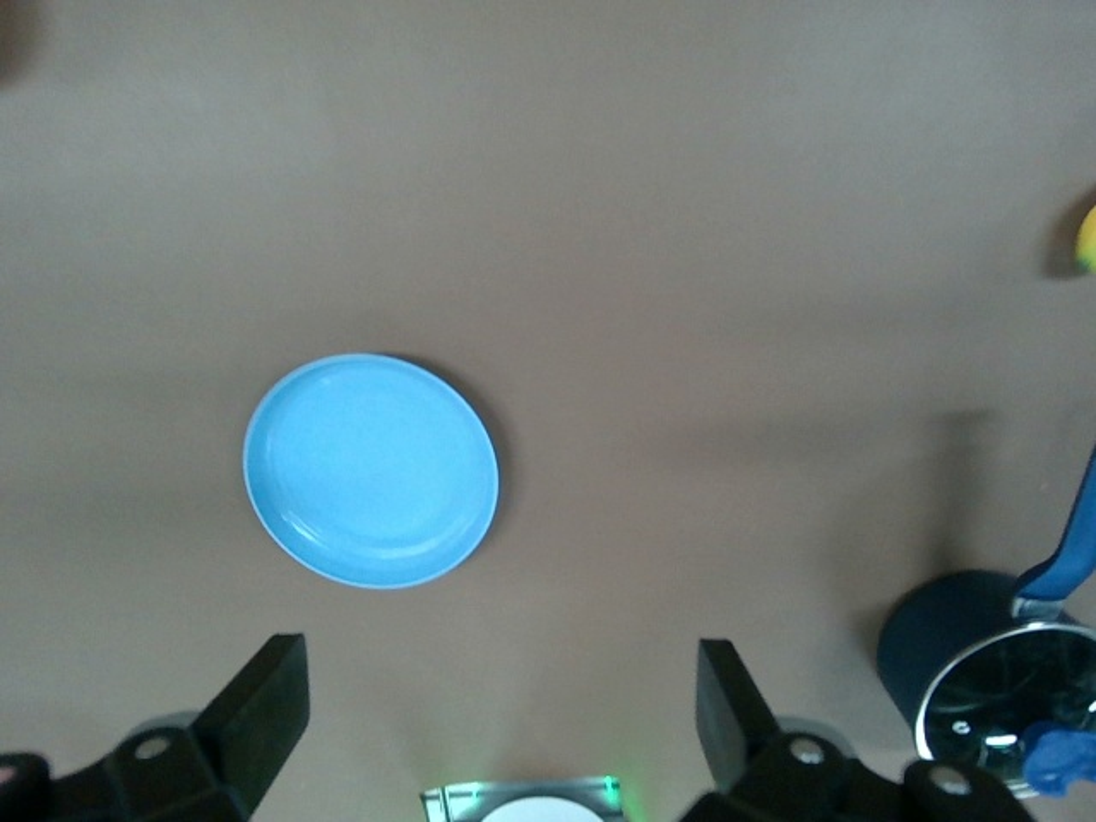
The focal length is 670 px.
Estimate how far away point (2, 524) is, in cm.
55.4
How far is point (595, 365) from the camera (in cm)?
50.7
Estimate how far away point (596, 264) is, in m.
0.482
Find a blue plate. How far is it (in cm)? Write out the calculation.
Location: (370, 466)
Opposite edges: (244, 471), (497, 471)
Size in pixels = 497 - 244 = 253 px
Actual size ≈ 20.1 cm
Depth = focal length * actual size / size in pixels = 670 * 20.1 / 253 = 53.2 cm
